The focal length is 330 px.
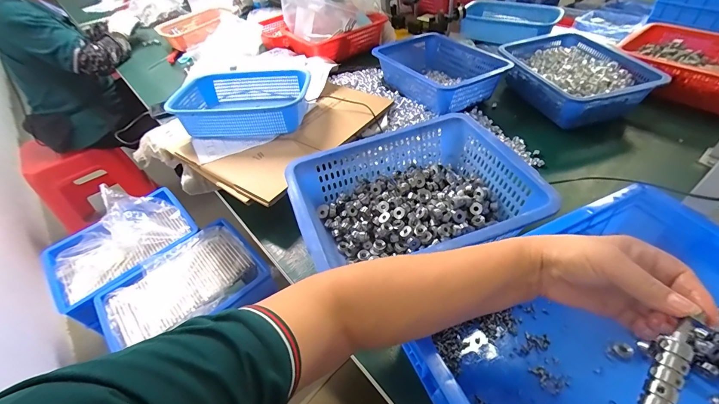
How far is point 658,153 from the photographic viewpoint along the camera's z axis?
680 mm

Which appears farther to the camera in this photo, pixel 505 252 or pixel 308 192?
pixel 308 192

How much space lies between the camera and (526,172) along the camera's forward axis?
519mm

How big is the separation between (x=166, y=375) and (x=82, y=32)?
6.104 feet

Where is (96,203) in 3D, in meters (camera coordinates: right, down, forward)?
(-1.586, 0.009, 2.017)

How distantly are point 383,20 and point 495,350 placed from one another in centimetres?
102.9

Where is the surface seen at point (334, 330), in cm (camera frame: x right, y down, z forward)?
(-2.2, 11.3, 29.6)

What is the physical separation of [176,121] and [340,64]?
53.2cm

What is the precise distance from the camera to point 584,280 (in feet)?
0.967

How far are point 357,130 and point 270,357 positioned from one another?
0.559 meters

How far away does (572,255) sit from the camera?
0.293 meters

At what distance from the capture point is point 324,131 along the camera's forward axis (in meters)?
0.731

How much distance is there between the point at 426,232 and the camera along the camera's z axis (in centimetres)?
52.2

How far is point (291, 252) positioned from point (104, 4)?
247.5 cm

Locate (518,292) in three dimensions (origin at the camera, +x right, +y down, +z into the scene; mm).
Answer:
(154, 87, 323)

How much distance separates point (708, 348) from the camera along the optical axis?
390 mm

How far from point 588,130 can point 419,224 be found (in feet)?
1.702

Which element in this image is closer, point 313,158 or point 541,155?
point 313,158

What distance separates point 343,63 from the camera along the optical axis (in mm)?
1098

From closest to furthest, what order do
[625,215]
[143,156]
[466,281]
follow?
[466,281]
[625,215]
[143,156]

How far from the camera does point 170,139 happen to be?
849 mm

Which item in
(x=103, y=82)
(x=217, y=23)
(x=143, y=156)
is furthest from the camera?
(x=103, y=82)

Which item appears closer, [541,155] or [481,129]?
[481,129]
